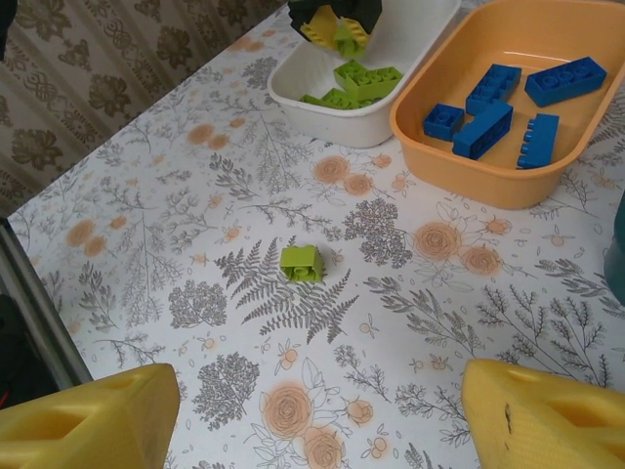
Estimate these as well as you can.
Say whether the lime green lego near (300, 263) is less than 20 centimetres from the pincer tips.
No.
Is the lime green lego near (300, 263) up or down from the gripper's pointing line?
Down.
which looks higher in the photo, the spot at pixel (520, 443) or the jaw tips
The jaw tips.
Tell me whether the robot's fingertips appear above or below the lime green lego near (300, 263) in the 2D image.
Below.
